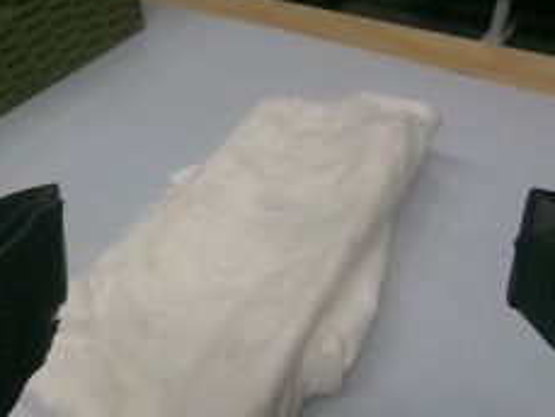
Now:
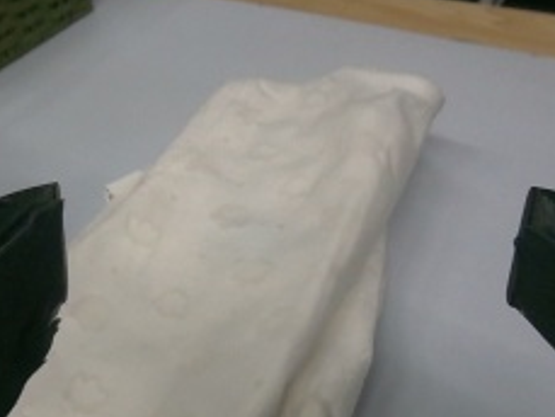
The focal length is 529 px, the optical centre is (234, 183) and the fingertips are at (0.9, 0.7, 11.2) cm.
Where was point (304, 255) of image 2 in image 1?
[328, 232]
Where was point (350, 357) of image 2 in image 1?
[361, 305]
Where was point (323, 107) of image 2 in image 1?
[344, 122]
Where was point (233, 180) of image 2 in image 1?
[272, 176]
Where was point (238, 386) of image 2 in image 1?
[277, 320]
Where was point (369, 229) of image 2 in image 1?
[379, 215]
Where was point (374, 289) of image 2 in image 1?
[380, 261]
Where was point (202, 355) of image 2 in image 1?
[249, 300]
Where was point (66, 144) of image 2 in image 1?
[128, 142]
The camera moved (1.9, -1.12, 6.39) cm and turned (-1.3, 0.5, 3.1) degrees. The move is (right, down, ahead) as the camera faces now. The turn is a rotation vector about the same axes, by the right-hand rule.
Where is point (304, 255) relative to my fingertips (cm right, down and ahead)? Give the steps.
In image 1: (328, 232)
Lens distortion: small
Corrected for the turn = (328, 232) rotated by (1.3, -0.5, -3.1) degrees = (325, 215)
Shift in y = 215 - 255 = -40 px
Pixels from centre = 215 - 183 = 32 px
Depth = (focal length × move down - pixels from centre × move ahead) / shift = (529 × (-1.12) - 32 × 6.39) / (-40) = (-592.48 - 204.48) / (-40) = -796.96 / (-40) = 19.9 cm
Right of the camera = (x - centre x) × depth / focal length = (304 - 234) × 19.9 / 529 = 2.6 cm
Down from the camera = (y - centre y) × depth / focal length = (255 - 183) × 19.9 / 529 = 2.7 cm
From the fingertips = (right, down, depth) - fingertips = (2.6, 2.7, 19.9) - (0.9, 0.7, 11.2) = (1.7, 2.0, 8.7) cm
Would the fingertips close on that exact spot? no
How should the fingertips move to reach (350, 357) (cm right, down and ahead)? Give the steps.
In image 1: (361, 305)
Lens distortion: small
Corrected for the turn = (361, 305) rotated by (1.3, -0.5, -3.1) degrees = (362, 285)
Shift in y = 285 - 357 = -72 px
Pixels from centre = 285 - 183 = 102 px
Depth = (focal length × move down - pixels from centre × move ahead) / shift = (529 × (-1.12) - 102 × 6.39) / (-72) = (-592.48 - 651.78) / (-72) = -1244.26 / (-72) = 17.3 cm
Right of the camera = (x - centre x) × depth / focal length = (350 - 234) × 17.3 / 529 = 3.8 cm
Down from the camera = (y - centre y) × depth / focal length = (357 - 183) × 17.3 / 529 = 5.7 cm
From the fingertips = (right, down, depth) - fingertips = (3.8, 5.7, 17.3) - (0.9, 0.7, 11.2) = (2.9, 5.0, 6.1) cm
Would the fingertips close on that exact spot? no
